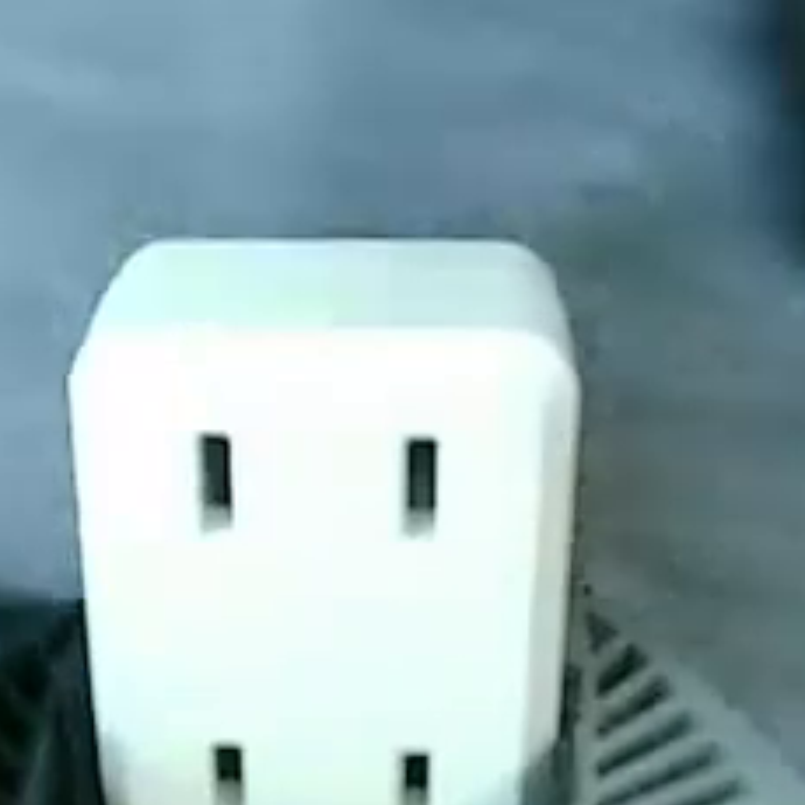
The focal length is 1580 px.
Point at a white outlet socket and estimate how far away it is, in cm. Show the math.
Position in the image: (320, 586)
Edge pixels: (86, 620), (565, 626)
Span in the image = sqrt((565 - 86)^2 + (626 - 620)^2) = 479 px
Actual span ≈ 3.3 cm
Depth = focal length * actual span / span in the image = 1580 * 3.3 / 479 = 10.9 cm
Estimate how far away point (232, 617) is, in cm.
10.8
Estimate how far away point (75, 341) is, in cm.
12.7
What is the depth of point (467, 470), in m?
0.10
